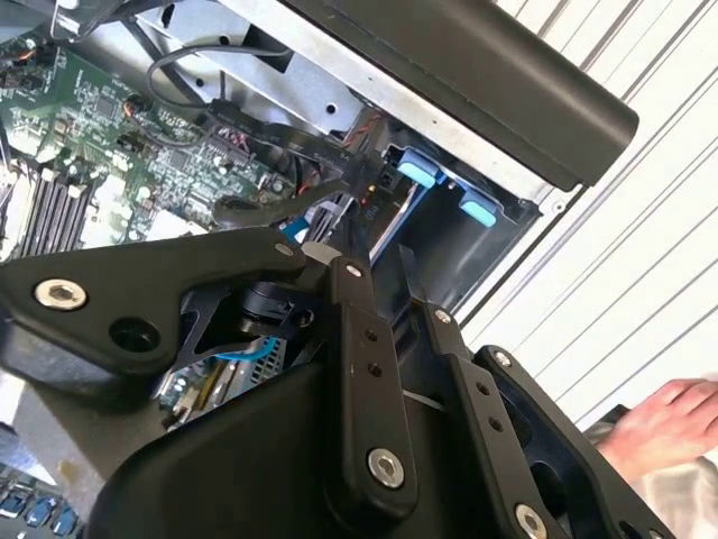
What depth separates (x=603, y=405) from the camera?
1.458 ft

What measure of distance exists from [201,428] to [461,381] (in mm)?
53

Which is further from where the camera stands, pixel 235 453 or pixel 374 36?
pixel 374 36

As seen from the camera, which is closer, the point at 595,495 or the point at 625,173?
the point at 595,495

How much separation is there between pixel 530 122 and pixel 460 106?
2.6 centimetres

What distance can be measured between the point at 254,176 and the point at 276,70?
4.65 inches

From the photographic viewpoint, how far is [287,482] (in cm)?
6.5

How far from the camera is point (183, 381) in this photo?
16.56 inches

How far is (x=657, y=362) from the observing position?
414 millimetres

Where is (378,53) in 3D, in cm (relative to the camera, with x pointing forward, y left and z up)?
(15.4, -0.7, 7.5)

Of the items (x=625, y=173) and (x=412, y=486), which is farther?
(x=625, y=173)

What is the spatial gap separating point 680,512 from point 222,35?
32.20 inches

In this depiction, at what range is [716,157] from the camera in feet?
1.04

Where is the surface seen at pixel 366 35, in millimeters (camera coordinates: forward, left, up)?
(152, -3, 80)

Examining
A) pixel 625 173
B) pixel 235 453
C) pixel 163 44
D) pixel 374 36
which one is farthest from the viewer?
pixel 625 173

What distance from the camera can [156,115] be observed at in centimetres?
31.5

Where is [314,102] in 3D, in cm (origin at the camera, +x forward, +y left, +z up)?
(23.1, 2.2, 8.6)

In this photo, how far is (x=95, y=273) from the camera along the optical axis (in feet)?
0.24

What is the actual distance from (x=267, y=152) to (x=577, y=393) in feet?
1.21

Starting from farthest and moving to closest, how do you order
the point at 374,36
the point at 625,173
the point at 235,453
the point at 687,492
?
1. the point at 687,492
2. the point at 625,173
3. the point at 374,36
4. the point at 235,453

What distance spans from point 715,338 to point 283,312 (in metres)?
0.45

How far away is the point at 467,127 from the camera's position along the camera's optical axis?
0.542 feet

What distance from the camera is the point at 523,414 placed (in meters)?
0.11
